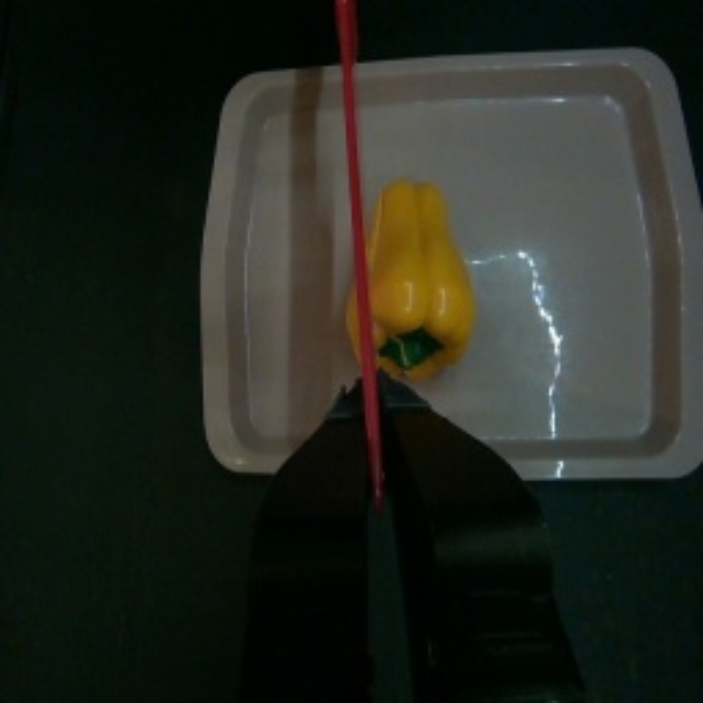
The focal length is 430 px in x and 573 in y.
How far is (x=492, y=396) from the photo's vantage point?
7.86 inches

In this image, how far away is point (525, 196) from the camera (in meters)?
0.215

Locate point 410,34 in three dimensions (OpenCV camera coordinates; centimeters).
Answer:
(3.4, -13.5, 24.2)

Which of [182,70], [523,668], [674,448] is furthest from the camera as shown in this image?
[182,70]

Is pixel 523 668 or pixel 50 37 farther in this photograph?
pixel 50 37

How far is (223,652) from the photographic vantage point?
19.1cm

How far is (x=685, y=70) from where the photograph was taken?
222mm

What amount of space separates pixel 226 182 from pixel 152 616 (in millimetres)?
161

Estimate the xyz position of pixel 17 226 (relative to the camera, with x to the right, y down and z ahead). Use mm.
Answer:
(-190, -54, 243)

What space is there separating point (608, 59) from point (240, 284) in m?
0.203

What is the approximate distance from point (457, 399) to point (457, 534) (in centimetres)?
13.2

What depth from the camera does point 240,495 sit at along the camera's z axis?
0.667ft

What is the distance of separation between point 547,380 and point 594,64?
0.123 metres

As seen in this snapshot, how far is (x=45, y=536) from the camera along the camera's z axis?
208 mm

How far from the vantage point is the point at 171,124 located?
0.246 metres

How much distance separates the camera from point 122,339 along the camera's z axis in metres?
0.224

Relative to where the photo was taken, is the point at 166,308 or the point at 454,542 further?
the point at 166,308

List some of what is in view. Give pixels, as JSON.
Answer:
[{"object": "yellow squash", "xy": [413, 275]}]
